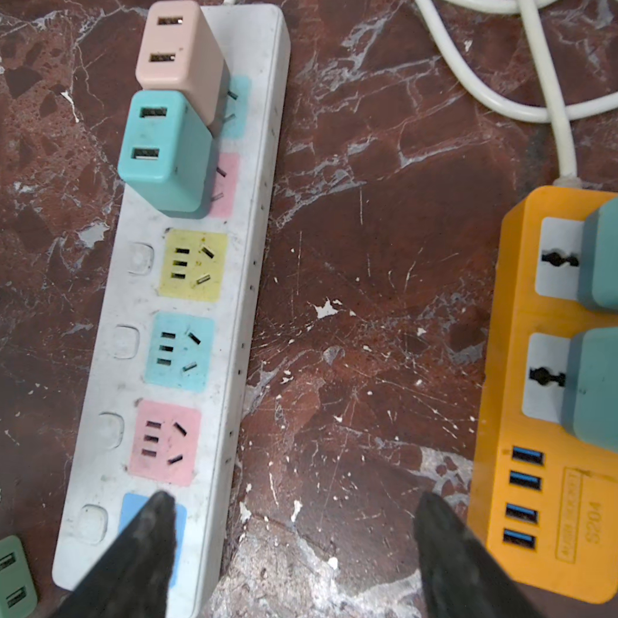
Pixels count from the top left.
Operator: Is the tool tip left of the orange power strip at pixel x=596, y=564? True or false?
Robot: true
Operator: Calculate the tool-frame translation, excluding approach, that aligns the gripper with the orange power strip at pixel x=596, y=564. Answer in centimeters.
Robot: Go 12.3 cm right and 7.6 cm down.
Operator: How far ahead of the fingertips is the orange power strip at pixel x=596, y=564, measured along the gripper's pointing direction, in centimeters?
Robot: 3.1 cm or so.
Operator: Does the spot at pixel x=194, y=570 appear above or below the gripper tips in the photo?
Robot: The spot at pixel x=194, y=570 appears below the gripper tips in the photo.
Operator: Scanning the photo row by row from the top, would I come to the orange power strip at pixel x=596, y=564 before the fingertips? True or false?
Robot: False.
